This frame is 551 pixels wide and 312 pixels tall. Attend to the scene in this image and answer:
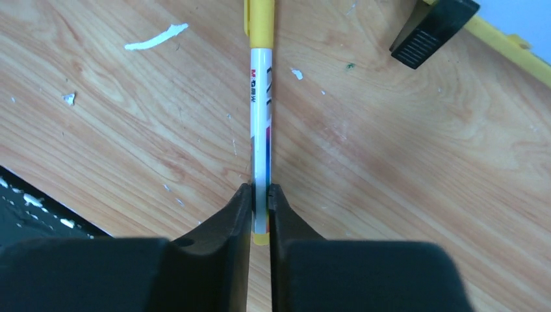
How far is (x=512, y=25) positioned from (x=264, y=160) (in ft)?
0.358

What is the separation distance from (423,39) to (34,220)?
22.3 centimetres

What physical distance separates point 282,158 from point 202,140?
43 millimetres

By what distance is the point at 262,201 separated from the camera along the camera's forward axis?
0.142 meters

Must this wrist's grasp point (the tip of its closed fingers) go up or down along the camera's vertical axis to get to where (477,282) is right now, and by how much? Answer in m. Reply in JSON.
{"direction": "down", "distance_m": 0.054}

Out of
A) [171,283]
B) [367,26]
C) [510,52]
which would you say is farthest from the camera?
[367,26]

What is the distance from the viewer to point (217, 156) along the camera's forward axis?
149 mm

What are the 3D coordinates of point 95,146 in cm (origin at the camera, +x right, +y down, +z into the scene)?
(-9.6, -0.4, 15.1)

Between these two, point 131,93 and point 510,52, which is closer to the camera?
point 510,52

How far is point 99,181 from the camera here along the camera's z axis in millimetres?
155

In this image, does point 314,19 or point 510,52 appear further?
point 314,19

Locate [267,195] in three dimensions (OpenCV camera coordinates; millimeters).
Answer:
(-3, 21, 143)

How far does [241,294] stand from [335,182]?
8.3 cm

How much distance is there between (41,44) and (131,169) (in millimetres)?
76

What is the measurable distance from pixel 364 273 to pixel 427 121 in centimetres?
13.0

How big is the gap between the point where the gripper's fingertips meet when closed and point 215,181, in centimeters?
2.6

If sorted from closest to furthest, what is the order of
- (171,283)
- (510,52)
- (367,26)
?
(171,283), (510,52), (367,26)

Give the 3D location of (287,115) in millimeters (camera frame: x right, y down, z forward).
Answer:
(7, -20, 142)

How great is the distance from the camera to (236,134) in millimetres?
145

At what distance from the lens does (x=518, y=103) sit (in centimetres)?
13.5

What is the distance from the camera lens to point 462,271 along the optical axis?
15.7cm

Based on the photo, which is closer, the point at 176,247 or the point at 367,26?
the point at 176,247

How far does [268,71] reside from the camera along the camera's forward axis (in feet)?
0.424

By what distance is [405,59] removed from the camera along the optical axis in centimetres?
11.6

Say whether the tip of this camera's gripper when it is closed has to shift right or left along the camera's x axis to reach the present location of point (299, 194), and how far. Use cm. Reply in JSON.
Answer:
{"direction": "right", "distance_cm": 2.0}

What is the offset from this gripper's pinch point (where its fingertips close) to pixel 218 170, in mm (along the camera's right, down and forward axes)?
(-23, -11, 1)

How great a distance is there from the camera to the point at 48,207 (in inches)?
6.36
